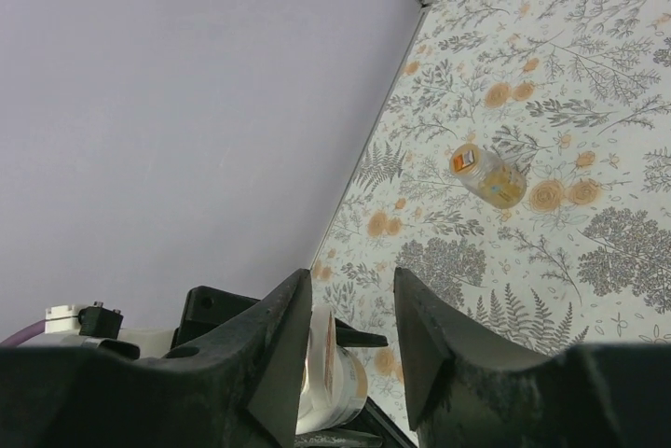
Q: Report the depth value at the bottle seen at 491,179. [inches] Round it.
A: About 18 inches from the camera.
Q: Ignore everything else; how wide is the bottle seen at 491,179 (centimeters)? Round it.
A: Looks like 5 centimeters.
